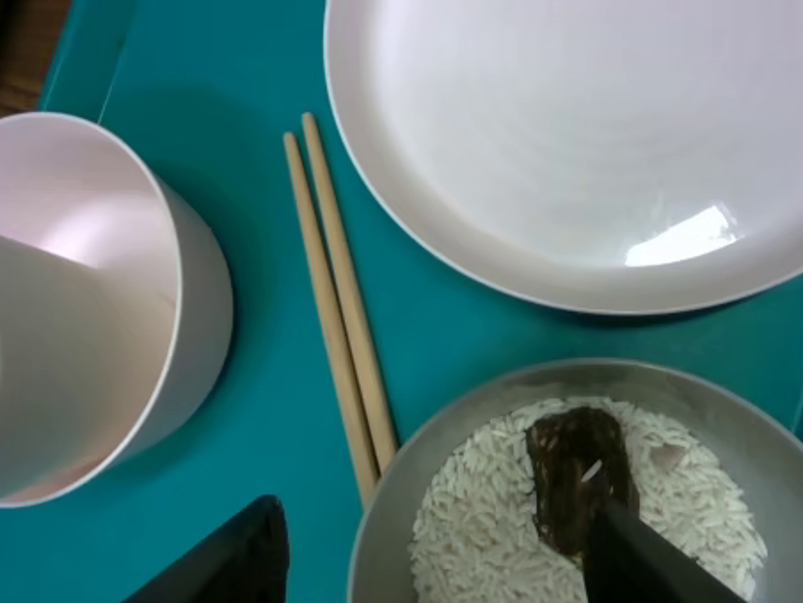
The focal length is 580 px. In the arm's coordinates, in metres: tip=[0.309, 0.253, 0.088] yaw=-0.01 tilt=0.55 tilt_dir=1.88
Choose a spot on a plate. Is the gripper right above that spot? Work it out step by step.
Plate: pixel (652, 143)
Spot straight below the gripper: (480, 467)
Offset right in the image ≈ 0.052 m
Offset up in the image ≈ 0.099 m
Image right, in the arm's axes = (cos(yaw), sin(yaw)) = (cos(-0.01), sin(-0.01)) = (1.000, -0.010)
Image up, in the arm's axes = (-sin(yaw), cos(yaw)) = (0.010, 1.000)
Move = offset right * image right + offset up * image up = 0.052 * (1.000, -0.010) + 0.099 * (0.010, 1.000) = (0.053, 0.098) m
Goal = tip + move = (0.309, 0.253) + (0.053, 0.098) = (0.362, 0.351) m
Length of the move = sqrt(0.053^2 + 0.098^2) = 0.111 m
Lined up (within 0.02 m)? 0.111 >= 0.02, so no
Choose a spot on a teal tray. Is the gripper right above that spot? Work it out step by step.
Teal tray: pixel (139, 56)
Spot straight below the gripper: (480, 467)
Offset right in the image ≈ -0.143 m
Offset up in the image ≈ 0.154 m
Image right, in the arm's axes = (cos(yaw), sin(yaw)) = (cos(-0.01), sin(-0.01)) = (1.000, -0.010)
Image up, in the arm's axes = (-sin(yaw), cos(yaw)) = (0.010, 1.000)
Move = offset right * image right + offset up * image up = -0.143 * (1.000, -0.010) + 0.154 * (0.010, 1.000) = (-0.141, 0.155) m
Goal = tip + move = (0.309, 0.253) + (-0.141, 0.155) = (0.168, 0.408) m
Length of the move = sqrt((-0.141)^2 + 0.155^2) = 0.210 m
Lined up (within 0.02 m)? 0.210 >= 0.02, so no
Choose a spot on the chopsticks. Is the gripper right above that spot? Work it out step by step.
Chopsticks: pixel (336, 321)
Spot straight below the gripper: (480, 467)
Offset right in the image ≈ -0.052 m
Offset up in the image ≈ 0.043 m
Image right, in the arm's axes = (cos(yaw), sin(yaw)) = (cos(-0.01), sin(-0.01)) = (1.000, -0.010)
Image up, in the arm's axes = (-sin(yaw), cos(yaw)) = (0.010, 1.000)
Move = offset right * image right + offset up * image up = -0.052 * (1.000, -0.010) + 0.043 * (0.010, 1.000) = (-0.052, 0.044) m
Goal = tip + move = (0.309, 0.253) + (-0.052, 0.044) = (0.257, 0.297) m
Length of the move = sqrt((-0.052)^2 + 0.044^2) = 0.068 m
Lined up (within 0.02 m)? 0.068 >= 0.02, so no
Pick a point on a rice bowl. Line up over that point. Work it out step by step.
Rice bowl: pixel (759, 447)
Spot straight below the gripper: (480, 467)
Offset right in the image ≈ 0.070 m
Offset up in the image ≈ 0.009 m
Image right, in the arm's axes = (cos(yaw), sin(yaw)) = (cos(-0.01), sin(-0.01)) = (1.000, -0.010)
Image up, in the arm's axes = (-sin(yaw), cos(yaw)) = (0.010, 1.000)
Move = offset right * image right + offset up * image up = 0.070 * (1.000, -0.010) + 0.009 * (0.010, 1.000) = (0.070, 0.008) m
Goal = tip + move = (0.309, 0.253) + (0.070, 0.008) = (0.379, 0.261) m
Length of the move = sqrt(0.070^2 + 0.008^2) = 0.070 m
Lined up before the move (within 0.02 m)? 0.070 >= 0.02, so no
